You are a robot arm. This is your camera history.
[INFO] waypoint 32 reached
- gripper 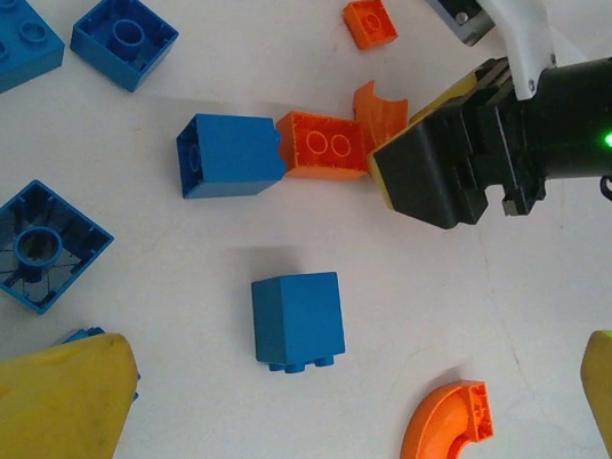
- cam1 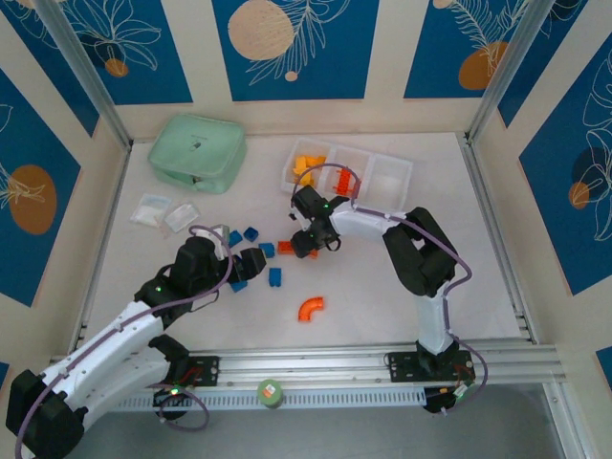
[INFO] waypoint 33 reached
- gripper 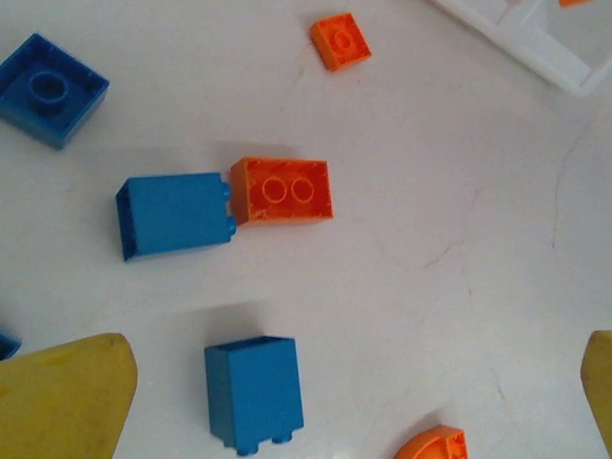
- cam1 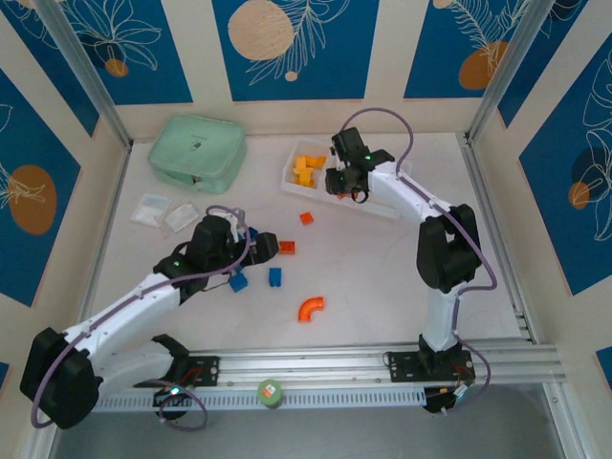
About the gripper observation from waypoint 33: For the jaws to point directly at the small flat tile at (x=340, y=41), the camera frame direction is up.
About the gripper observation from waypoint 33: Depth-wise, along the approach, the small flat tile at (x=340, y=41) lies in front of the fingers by 23.4 centimeters.
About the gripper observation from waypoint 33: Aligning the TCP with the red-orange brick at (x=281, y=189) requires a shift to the left.
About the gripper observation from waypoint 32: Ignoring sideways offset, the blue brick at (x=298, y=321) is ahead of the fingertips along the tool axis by 8.6 centimeters.
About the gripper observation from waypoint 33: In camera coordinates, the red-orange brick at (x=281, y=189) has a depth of 22.8 centimeters.
